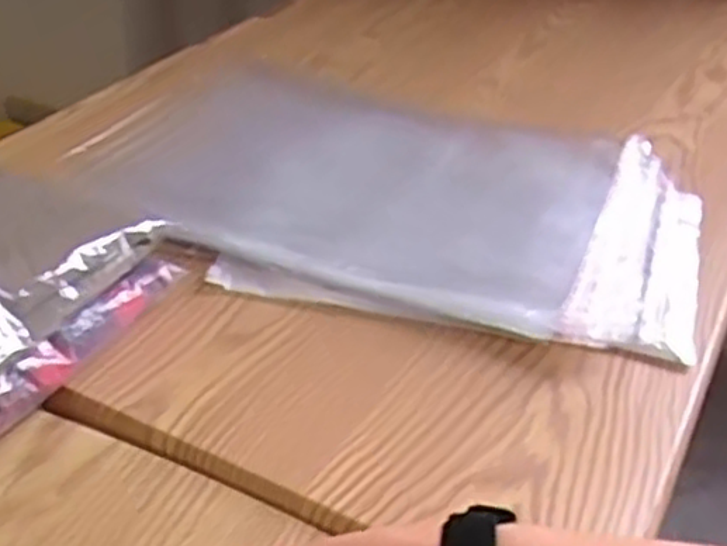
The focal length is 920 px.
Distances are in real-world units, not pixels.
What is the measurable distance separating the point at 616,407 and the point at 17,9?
1984 millimetres

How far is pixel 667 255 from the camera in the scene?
26.91 inches

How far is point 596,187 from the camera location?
741 millimetres

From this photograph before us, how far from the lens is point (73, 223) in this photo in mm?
569

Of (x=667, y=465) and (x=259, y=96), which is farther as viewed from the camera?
(x=259, y=96)

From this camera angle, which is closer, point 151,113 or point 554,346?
point 554,346

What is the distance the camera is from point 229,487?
494mm

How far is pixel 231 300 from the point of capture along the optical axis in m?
0.617

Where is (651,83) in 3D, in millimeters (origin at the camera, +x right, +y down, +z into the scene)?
(310, -204, 994)

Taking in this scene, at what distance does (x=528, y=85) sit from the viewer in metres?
1.008

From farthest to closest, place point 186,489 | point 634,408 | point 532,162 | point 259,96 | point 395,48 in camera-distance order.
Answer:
point 395,48, point 259,96, point 532,162, point 634,408, point 186,489

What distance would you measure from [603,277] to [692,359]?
8.1 centimetres

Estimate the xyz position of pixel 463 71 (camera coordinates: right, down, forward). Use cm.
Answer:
(10.9, -22.1, 100.9)

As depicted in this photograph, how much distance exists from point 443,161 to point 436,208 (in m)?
0.072

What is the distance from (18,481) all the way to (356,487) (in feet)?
0.592

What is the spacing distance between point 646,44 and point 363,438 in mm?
737

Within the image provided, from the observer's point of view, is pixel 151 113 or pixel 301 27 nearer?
pixel 151 113

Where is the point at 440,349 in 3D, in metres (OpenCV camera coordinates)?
(0.050, 0.049, 0.592)

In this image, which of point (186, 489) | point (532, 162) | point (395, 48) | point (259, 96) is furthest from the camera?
point (395, 48)

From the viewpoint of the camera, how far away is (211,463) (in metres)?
0.503

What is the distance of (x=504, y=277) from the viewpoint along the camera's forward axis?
0.626 metres

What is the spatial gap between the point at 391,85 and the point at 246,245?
0.366 m

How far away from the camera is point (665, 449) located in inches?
20.93
